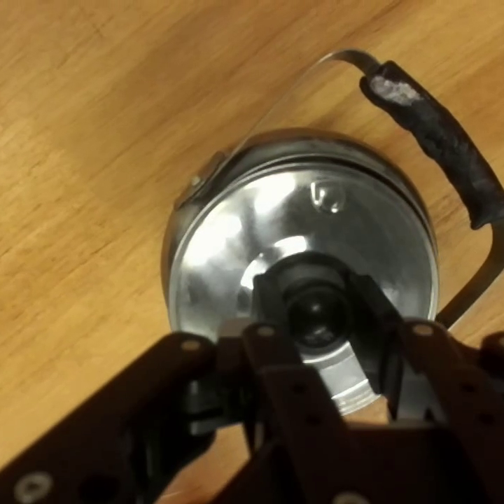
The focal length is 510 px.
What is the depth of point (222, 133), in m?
0.25
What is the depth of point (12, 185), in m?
0.25
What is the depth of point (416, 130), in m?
0.19
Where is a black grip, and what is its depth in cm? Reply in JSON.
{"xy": [396, 93], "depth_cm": 18.3}
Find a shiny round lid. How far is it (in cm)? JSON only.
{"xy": [299, 207], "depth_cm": 17.2}
